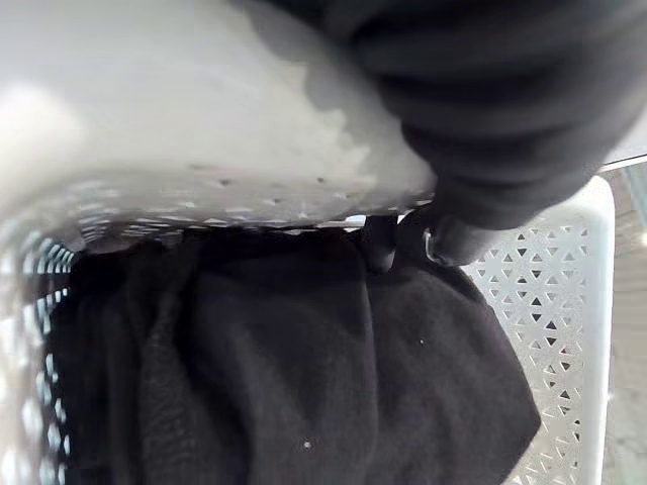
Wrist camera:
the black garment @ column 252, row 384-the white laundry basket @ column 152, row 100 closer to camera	The white laundry basket.
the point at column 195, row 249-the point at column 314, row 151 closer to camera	The point at column 314, row 151.
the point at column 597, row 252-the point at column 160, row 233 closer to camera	The point at column 160, row 233.
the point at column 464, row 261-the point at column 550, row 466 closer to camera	The point at column 464, row 261.
